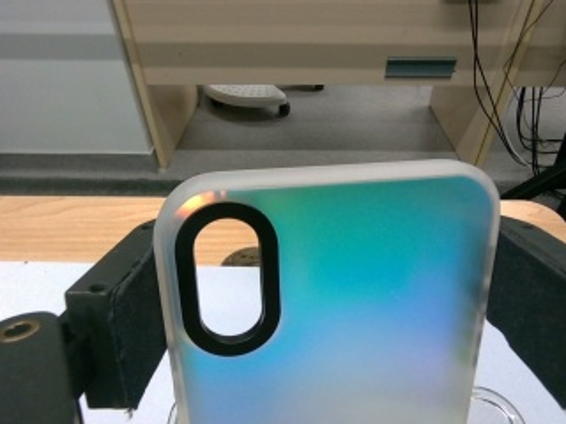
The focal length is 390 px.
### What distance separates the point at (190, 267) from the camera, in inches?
Depth: 3.0 in.

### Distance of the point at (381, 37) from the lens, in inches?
Roughly 44.7 in from the viewpoint.

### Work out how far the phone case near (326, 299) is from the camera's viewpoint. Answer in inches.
Roughly 3.1 in from the viewpoint.

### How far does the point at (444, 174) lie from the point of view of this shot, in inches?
It's roughly 2.9 in from the lens.

